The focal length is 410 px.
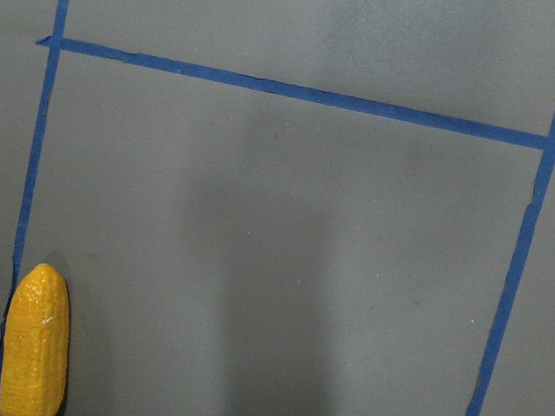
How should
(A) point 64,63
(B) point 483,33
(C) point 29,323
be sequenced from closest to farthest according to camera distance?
1. (B) point 483,33
2. (C) point 29,323
3. (A) point 64,63

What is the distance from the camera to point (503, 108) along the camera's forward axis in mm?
295

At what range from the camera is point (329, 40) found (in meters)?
0.31

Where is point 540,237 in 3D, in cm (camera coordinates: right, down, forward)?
(19.3, 2.2, 29.7)

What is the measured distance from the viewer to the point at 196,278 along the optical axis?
1.110 feet

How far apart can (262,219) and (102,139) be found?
151 millimetres

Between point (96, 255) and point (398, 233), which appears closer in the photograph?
point (398, 233)

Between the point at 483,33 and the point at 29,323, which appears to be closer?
the point at 483,33

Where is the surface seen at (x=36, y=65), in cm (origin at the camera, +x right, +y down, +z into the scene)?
(-20.5, -12.1, 34.6)

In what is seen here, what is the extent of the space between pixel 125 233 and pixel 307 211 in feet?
0.51

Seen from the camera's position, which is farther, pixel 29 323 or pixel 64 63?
pixel 64 63

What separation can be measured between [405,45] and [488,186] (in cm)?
12.1

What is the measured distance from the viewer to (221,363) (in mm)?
341

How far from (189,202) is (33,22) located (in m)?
0.20

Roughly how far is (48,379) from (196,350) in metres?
0.12

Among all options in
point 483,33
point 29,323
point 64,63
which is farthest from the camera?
point 64,63

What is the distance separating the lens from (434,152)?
0.30 metres

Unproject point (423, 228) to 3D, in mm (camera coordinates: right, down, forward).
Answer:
(111, 16, 309)

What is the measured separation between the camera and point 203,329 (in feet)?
1.12

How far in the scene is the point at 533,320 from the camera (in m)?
0.30

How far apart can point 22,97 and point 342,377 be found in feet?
1.17

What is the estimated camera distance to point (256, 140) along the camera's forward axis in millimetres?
323

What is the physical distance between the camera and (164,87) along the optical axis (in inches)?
13.01
